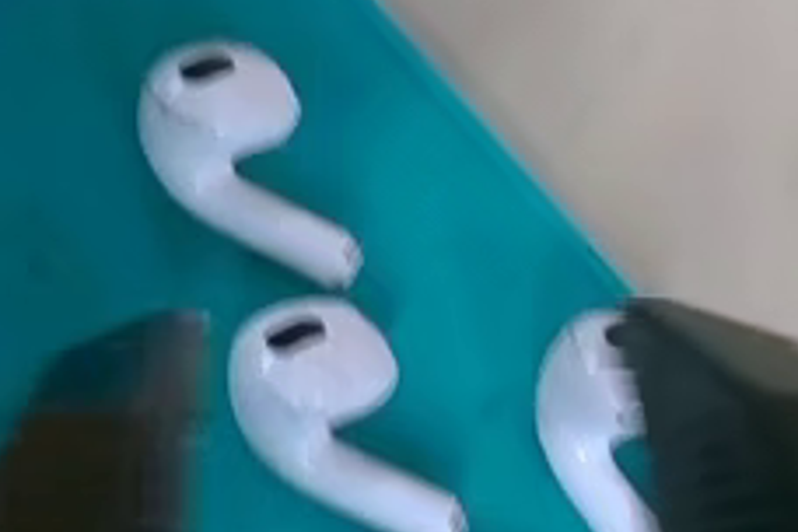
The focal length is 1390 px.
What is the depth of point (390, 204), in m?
0.175
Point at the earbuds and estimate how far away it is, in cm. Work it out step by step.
Position in the image: (299, 404)
Endpoints: (280, 307), (379, 531)
Apparent size = √((379 − 280)² + (531 − 307)²) = 245 px
Actual size ≈ 2.8 cm
Depth = focal length × actual size / apparent size = 1390 × 2.8 / 245 = 15.9 cm
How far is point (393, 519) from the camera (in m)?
0.157
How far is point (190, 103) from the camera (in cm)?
16.4
